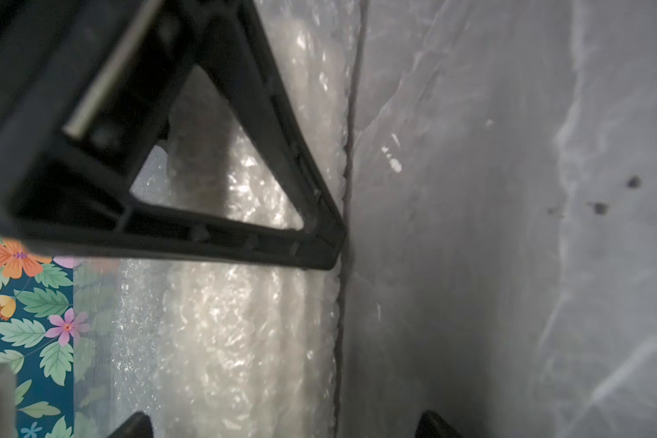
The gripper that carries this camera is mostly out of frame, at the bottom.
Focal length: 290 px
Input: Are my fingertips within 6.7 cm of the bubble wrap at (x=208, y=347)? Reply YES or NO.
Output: YES.
